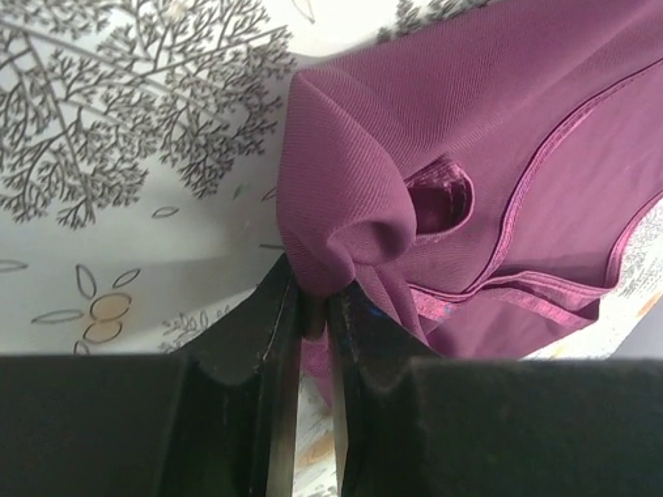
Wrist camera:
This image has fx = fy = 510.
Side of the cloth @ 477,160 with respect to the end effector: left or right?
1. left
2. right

2

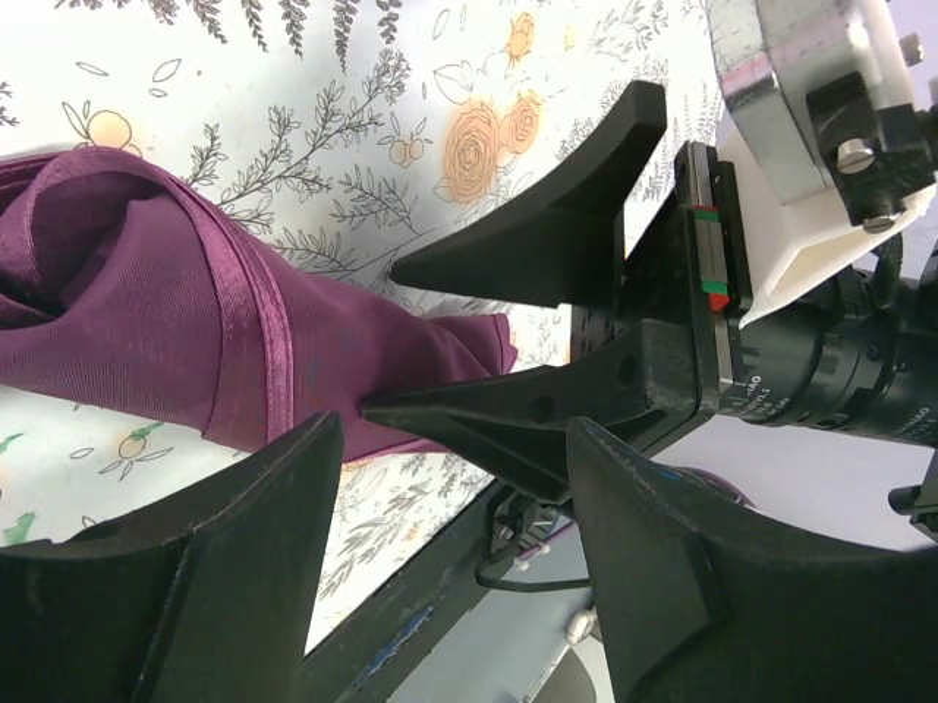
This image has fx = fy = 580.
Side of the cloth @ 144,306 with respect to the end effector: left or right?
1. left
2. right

1

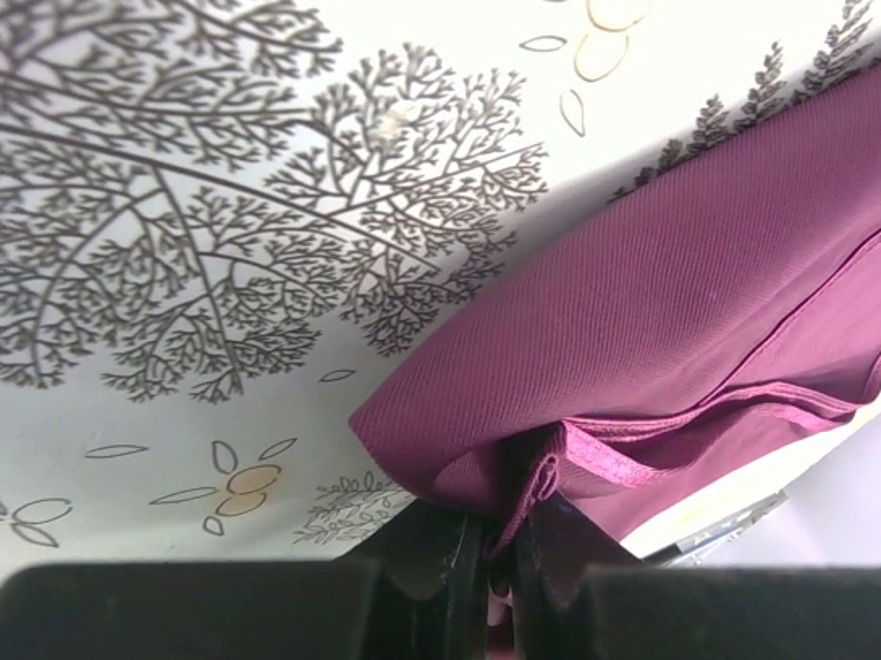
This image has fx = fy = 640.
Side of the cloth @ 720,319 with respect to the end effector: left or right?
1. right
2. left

1

